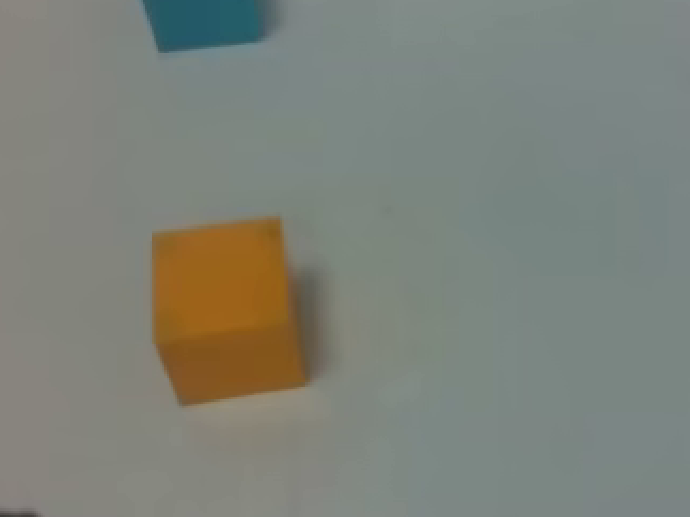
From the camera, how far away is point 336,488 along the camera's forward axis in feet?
1.279

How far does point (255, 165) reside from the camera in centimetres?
47.2

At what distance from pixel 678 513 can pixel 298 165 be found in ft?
0.604

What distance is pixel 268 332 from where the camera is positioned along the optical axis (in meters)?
0.381

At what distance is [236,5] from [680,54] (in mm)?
170

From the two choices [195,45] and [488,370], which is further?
[195,45]

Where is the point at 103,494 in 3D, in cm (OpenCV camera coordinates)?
(-7.1, 7.0, 39.5)

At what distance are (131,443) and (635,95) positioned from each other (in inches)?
8.76

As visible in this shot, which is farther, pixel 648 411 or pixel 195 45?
pixel 195 45

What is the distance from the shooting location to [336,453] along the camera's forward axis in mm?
397

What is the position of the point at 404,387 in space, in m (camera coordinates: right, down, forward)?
(0.019, 0.041, 0.409)

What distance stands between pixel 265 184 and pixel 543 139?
102 millimetres

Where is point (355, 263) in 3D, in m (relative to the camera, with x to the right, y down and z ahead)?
(0.004, 0.002, 0.441)

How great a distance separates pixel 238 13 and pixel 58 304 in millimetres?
131

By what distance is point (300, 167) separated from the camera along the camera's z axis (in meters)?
0.470

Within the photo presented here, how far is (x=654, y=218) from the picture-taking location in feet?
1.453

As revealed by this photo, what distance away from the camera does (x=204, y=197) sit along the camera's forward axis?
46.4cm

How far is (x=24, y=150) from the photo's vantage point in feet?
1.588

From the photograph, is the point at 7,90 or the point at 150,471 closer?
the point at 150,471

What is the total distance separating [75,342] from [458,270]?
12.6 centimetres

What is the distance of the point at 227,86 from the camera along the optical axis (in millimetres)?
498
